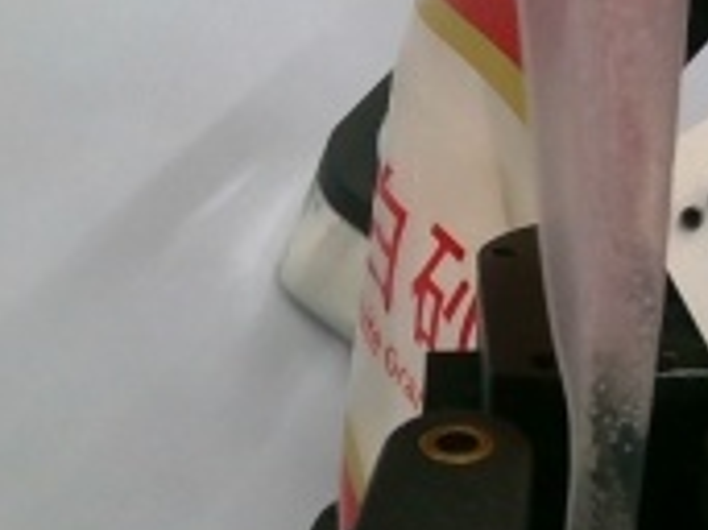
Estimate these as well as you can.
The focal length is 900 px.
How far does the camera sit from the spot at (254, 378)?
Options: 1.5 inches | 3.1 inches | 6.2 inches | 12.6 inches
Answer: 12.6 inches
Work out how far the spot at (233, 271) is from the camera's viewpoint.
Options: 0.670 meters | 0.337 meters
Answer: 0.337 meters
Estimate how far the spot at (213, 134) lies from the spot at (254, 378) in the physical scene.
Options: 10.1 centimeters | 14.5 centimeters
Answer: 10.1 centimeters
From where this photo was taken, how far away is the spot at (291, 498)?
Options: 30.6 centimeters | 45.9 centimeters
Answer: 30.6 centimeters
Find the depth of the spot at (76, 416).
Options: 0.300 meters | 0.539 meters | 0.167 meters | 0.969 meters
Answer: 0.300 meters
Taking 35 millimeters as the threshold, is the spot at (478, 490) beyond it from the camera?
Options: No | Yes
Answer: Yes
